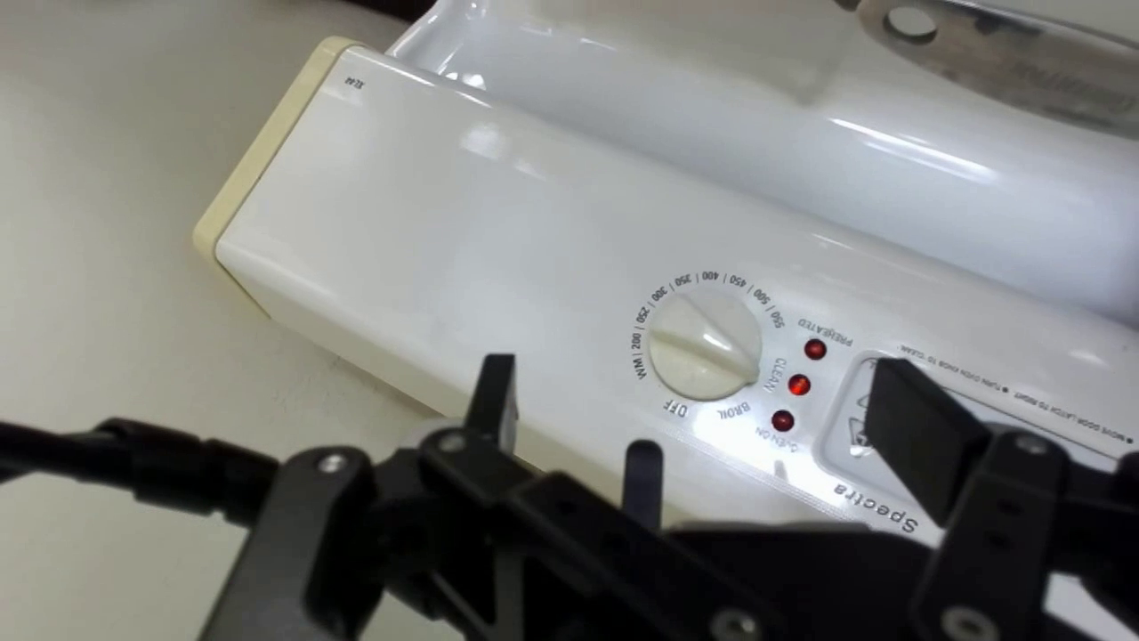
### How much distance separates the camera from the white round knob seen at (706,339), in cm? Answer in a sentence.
Looking through the camera, the white round knob seen at (706,339) is about 29.7 cm away.

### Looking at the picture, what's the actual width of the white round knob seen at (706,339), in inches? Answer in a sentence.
The true width of the white round knob seen at (706,339) is 2.0 in.

